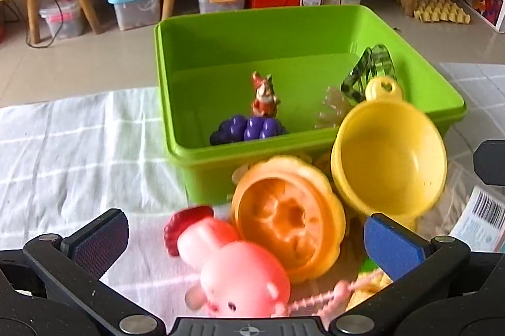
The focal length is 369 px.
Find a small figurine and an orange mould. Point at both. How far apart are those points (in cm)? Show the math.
Small figurine: pixel (263, 94), depth ≈ 30.9 cm
Orange mould: pixel (289, 217), depth ≈ 24.7 cm
Offset in the image plane ≈ 9.1 cm
Depth offset = 30.9 - 24.7 = 6.2 cm
Total distance = sqrt(offset in the image plane^2 + depth offset^2) = sqrt(9.1^2 + 6.2^2) = 11.0 cm
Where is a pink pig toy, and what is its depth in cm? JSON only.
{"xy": [245, 279], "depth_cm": 18.9}
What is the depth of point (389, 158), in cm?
24.1
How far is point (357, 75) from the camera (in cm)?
35.4
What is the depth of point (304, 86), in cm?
39.8
